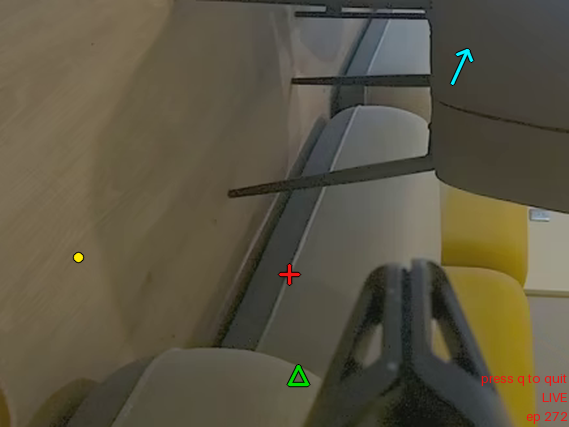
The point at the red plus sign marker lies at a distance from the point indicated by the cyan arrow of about 0.571 m.
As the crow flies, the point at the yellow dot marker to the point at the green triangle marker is 0.311 m.
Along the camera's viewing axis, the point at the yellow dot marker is 0.854 m out.
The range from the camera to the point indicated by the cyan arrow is 0.976 m.
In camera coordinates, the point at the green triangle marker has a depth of 0.775 m.
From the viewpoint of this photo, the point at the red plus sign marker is 1.294 m away.
